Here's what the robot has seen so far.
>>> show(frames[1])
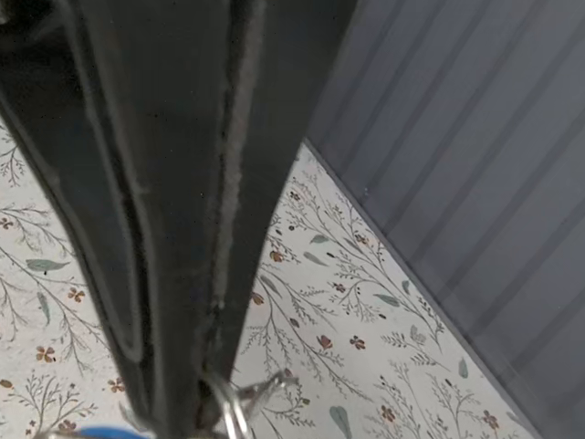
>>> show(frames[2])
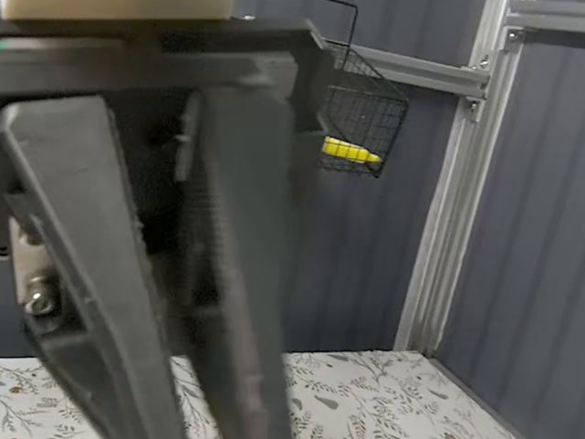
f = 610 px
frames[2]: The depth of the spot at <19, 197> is 12.3 cm.
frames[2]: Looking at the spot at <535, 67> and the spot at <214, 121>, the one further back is the spot at <535, 67>.
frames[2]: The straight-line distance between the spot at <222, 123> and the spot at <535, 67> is 77.8 cm.
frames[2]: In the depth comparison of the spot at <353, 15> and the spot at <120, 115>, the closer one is the spot at <120, 115>.
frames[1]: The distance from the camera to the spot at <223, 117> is 8.2 cm.
